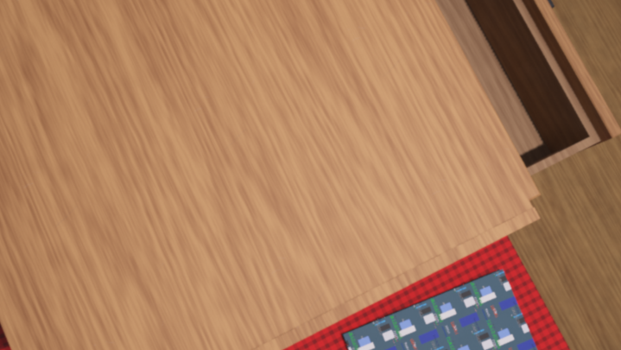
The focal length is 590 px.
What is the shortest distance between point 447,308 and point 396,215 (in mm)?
562

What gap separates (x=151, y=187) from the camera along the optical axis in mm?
294

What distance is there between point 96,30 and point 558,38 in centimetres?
44.0

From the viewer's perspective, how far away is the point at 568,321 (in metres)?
1.531

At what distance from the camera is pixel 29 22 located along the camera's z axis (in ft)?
0.997

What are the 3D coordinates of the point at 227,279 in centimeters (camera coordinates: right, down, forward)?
(-4.1, 5.2, 28.9)

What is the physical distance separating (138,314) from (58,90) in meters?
0.121

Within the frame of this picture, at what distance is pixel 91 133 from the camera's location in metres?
0.296

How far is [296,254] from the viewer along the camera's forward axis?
0.964ft

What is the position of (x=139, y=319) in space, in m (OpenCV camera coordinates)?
(-0.083, 0.070, 0.282)

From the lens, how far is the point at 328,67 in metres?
0.313

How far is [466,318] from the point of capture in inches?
32.21

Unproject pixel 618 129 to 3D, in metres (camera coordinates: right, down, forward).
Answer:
(0.289, -0.043, 0.558)

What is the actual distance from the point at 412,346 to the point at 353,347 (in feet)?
0.267

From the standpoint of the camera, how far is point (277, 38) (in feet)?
1.028

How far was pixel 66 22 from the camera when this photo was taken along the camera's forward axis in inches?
12.04
